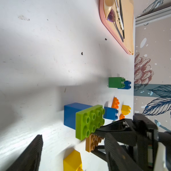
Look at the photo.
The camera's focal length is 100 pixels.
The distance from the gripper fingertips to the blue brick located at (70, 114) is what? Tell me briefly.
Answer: About 6.0 cm from the blue brick located at (70, 114).
